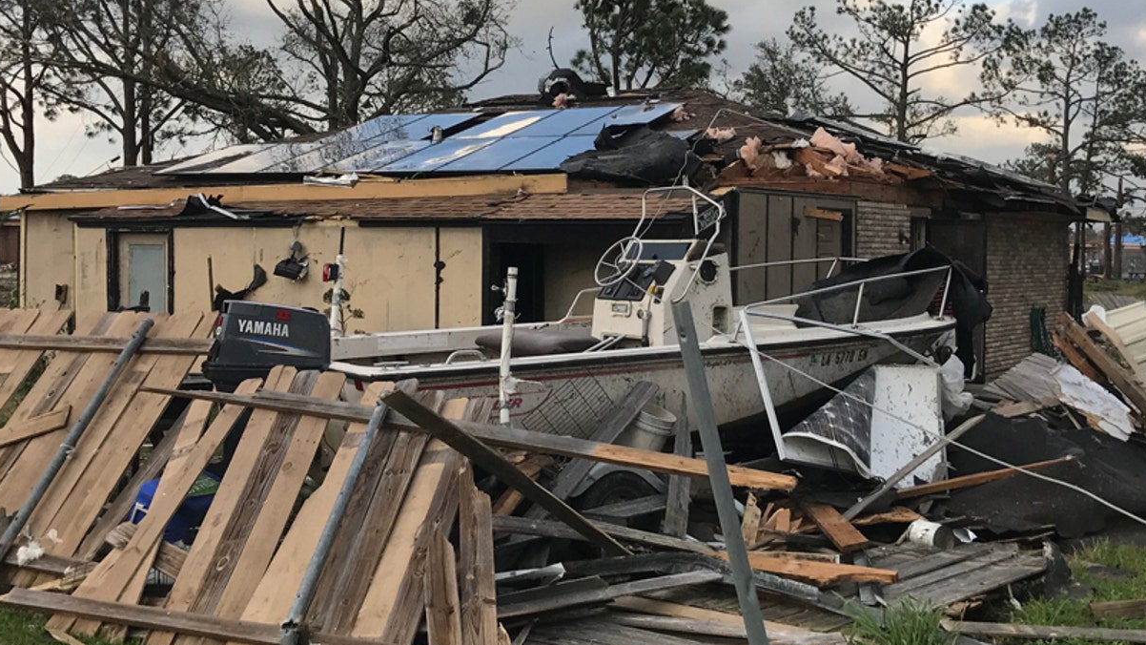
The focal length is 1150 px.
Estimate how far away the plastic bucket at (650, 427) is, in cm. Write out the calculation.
Edges: (620, 434), (674, 434)
Physical size ~ 34.8 cm
Apparent size = 674 - 620 = 54 px
Depth = focal length * physical size / apparent size = 1150 * 34.8 / 54 = 741.1 cm
